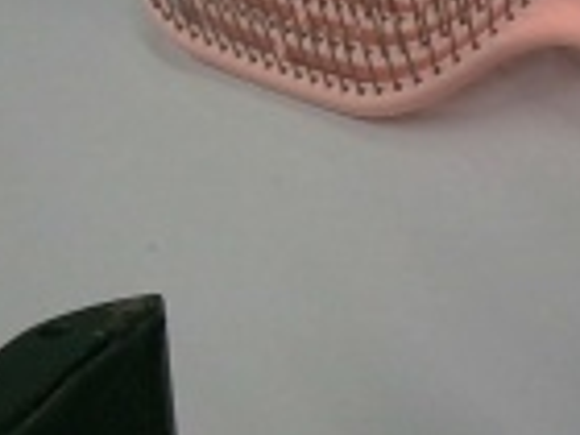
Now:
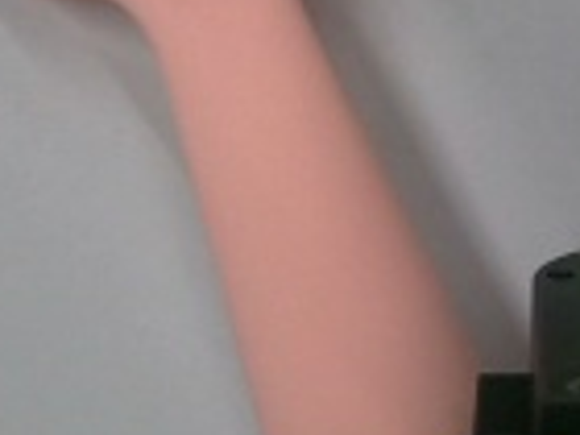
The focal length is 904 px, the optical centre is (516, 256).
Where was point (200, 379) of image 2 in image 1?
[502, 417]
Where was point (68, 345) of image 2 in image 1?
[399, 405]
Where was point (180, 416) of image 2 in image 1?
out of view
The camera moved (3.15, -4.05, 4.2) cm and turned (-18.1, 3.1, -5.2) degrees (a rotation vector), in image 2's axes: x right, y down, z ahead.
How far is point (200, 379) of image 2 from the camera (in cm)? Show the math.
Same point in image 1: (502, 417)
Lens distortion: small
Corrected for the turn = (502, 417) rotated by (18.1, -3.1, 5.2) degrees = (451, 125)
Disparity in y = 125 - 379 = -254 px
Pixels from centre = 125 - 256 = -131 px
Depth = (focal length × move down - pixels from centre × move ahead) / disparity = (904 × (-4.05) - (-131) × 4.2) / (-254) = (-3661.2 - (-550.2)) / (-254) = -3111 / (-254) = 12.2 cm
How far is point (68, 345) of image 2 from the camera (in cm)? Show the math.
Same point in image 1: (399, 405)
Lens distortion: small
Corrected for the turn = (399, 405) rotated by (18.1, -3.1, 5.2) degrees = (348, 104)
Disparity in x = 348 - 68 = 280 px
Pixels from centre = 348 - 516 = -168 px
Depth = (focal length × move right - pixels from centre × move ahead) / disparity = (904 × 3.15 - (-168) × 4.2) / 280 = (2847.6 - (-705.6)) / 280 = 3553.2 / 280 = 12.7 cm
